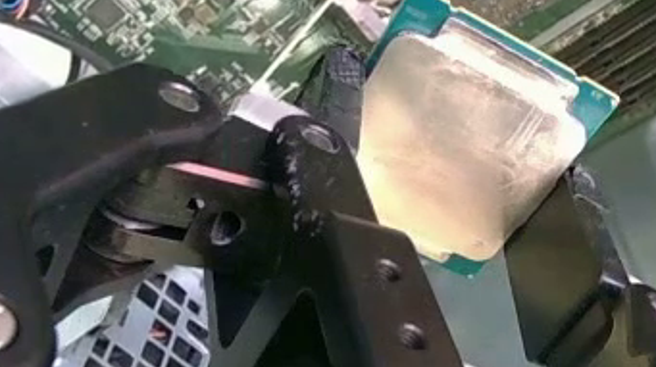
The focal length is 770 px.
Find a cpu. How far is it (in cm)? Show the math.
Pixel: (460, 148)
Edges: (364, 85), (549, 191)
Apparent size = sqrt((549 - 364)^2 + (191 - 85)^2) = 213 px
Actual size: about 4.2 cm
Depth = focal length * actual size / apparent size = 770 * 4.2 / 213 = 15.2 cm
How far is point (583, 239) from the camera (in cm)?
13.4
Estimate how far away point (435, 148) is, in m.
0.144
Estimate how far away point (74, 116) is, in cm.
9.0
